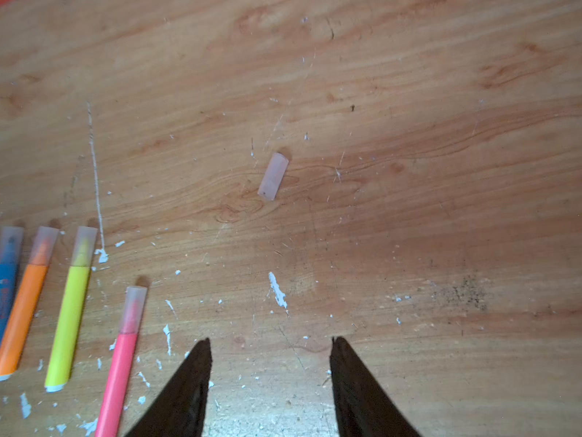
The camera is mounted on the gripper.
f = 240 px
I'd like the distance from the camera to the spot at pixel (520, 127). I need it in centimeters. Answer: 20.2 cm
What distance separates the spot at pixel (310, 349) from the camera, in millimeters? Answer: 191 mm
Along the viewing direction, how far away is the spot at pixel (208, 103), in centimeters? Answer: 24.0 cm
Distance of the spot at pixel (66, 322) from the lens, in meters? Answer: 0.207 m
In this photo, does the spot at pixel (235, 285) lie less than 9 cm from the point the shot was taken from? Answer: no
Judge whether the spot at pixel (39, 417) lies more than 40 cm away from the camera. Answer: no
